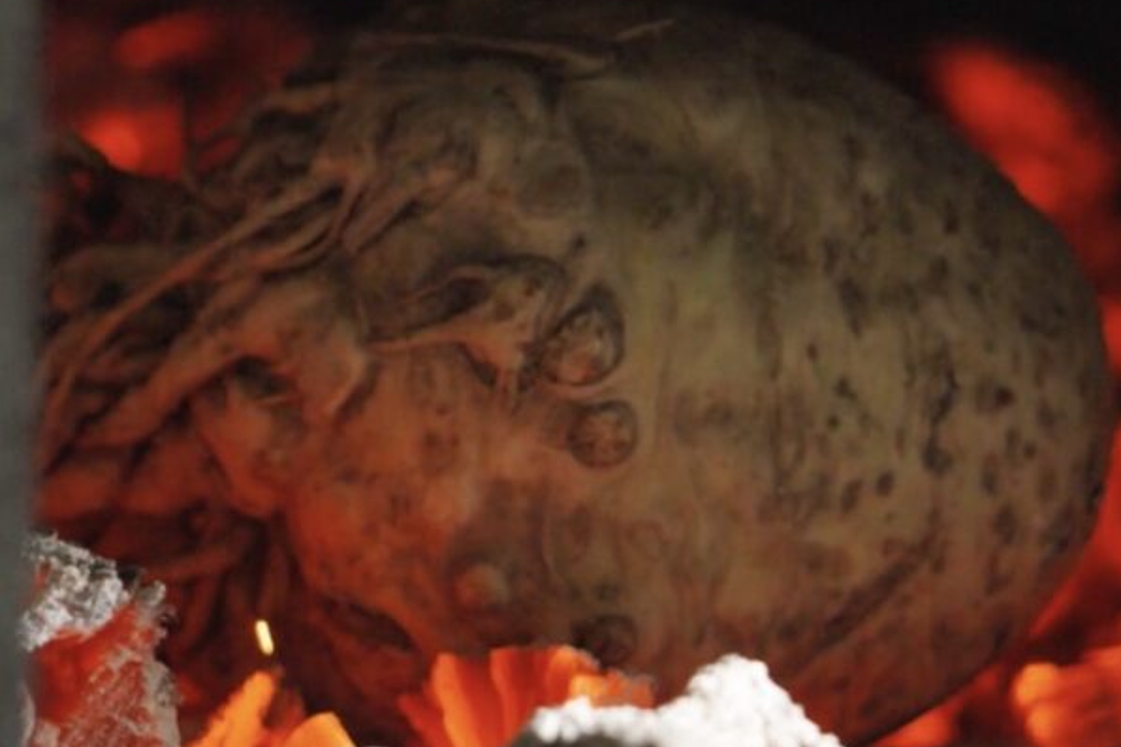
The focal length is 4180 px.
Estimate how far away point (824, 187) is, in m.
0.63
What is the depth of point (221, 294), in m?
0.62
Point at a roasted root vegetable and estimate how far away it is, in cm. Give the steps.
Position in the image: (580, 364)
Edges: (47, 349), (1103, 388)
Size in the image = sqrt((1103 - 47)^2 + (388 - 349)^2) = 1057 px
Physical size ≈ 15.7 cm
Distance = focal length * physical size / size in the image = 4180 * 15.7 / 1057 = 62.1 cm
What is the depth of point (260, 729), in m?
0.62
